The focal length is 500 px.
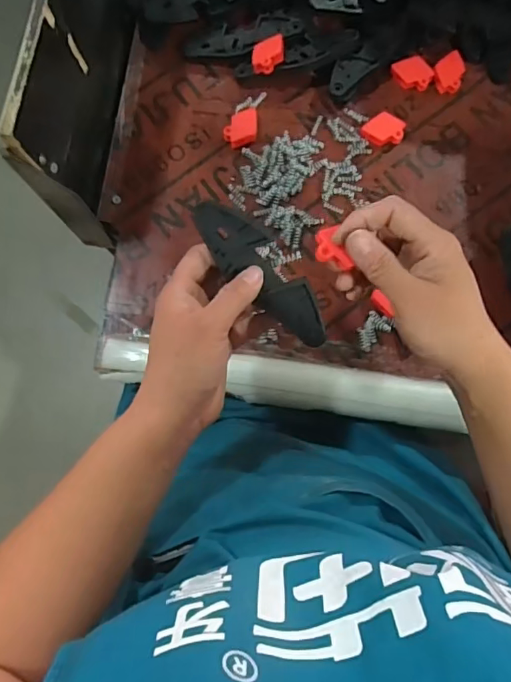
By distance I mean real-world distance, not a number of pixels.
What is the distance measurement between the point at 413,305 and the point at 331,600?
0.18 metres

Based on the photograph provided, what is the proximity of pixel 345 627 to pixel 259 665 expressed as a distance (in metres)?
0.04

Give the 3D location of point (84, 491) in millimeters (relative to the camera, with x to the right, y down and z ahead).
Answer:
(-104, 91, 303)

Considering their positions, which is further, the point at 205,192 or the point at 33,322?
the point at 33,322

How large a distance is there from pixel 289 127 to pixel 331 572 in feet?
1.47

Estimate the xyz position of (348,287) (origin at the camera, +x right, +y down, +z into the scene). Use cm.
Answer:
(6.6, -3.8, 35.3)

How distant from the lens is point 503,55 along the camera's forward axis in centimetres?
52.8

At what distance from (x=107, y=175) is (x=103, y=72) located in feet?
0.33

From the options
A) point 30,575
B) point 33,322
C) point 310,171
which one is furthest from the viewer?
point 33,322

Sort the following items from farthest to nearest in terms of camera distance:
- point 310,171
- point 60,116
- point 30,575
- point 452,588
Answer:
point 310,171
point 60,116
point 30,575
point 452,588

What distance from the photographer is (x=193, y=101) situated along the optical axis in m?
0.53

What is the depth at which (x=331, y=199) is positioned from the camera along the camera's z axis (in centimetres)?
50.8

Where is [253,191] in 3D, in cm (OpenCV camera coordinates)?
(-0.2, -15.3, 51.0)

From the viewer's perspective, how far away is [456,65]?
525 mm

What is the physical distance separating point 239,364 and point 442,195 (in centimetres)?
27.1

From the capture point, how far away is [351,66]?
515mm

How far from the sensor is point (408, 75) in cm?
52.4

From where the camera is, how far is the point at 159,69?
21.35 inches

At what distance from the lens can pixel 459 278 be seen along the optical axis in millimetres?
310

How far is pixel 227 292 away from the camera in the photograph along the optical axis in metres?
0.32

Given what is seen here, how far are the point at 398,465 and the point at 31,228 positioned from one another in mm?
1060

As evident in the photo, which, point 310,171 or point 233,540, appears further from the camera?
point 310,171
